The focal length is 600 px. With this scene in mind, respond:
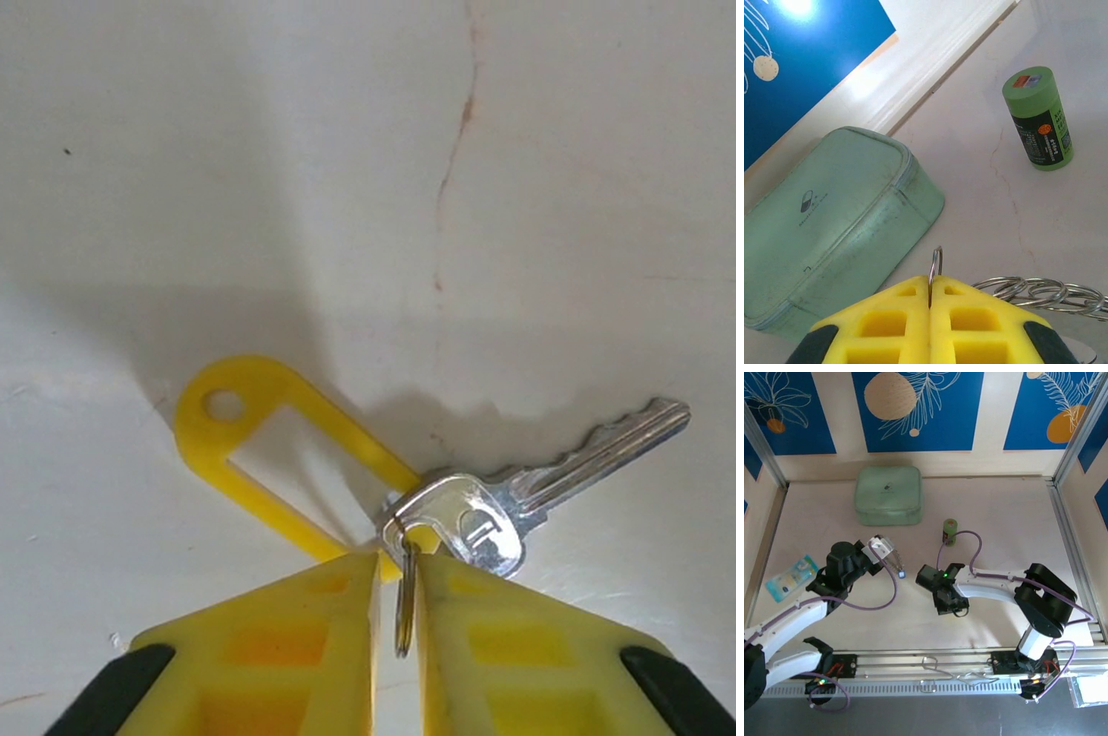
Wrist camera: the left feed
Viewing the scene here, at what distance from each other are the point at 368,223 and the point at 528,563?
66 mm

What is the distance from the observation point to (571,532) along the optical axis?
0.340ft

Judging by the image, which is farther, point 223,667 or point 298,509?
point 298,509

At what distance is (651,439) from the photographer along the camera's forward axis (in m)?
0.096

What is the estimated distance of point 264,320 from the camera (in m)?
0.087

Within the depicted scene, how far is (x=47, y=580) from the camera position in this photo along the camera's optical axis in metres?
0.103

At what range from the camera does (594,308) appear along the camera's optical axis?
89mm

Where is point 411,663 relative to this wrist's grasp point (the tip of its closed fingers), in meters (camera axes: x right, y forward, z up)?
(0.003, 0.019, -0.022)

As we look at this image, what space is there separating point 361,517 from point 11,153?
72 mm

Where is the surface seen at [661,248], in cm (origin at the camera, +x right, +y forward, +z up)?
(4.3, 8.6, 1.7)

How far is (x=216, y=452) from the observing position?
9.4cm

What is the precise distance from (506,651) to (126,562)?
0.065m

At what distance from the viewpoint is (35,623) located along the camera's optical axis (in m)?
0.106

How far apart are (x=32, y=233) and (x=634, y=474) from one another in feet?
0.323

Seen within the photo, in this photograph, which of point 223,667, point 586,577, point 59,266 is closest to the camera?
point 223,667

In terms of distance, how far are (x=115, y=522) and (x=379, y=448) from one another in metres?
0.045

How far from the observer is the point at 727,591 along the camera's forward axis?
11.0cm

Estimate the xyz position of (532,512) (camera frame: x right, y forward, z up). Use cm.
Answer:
(2.7, 9.8, -2.4)

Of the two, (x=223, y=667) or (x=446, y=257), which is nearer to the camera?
(x=223, y=667)

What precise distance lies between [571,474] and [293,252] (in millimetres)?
57

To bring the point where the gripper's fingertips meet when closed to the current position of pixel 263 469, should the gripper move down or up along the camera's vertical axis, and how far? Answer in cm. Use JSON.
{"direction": "up", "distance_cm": 1.8}

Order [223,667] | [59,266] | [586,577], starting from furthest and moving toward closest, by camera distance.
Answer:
[586,577] > [59,266] > [223,667]

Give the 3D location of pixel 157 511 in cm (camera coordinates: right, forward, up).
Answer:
(-3.4, 9.8, -2.3)

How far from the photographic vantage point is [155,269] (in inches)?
3.31

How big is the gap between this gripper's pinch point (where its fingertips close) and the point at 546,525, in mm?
28

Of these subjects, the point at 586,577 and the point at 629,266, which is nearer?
the point at 629,266

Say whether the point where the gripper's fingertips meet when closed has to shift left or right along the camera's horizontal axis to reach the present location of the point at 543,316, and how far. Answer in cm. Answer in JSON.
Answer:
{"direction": "right", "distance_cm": 2.1}
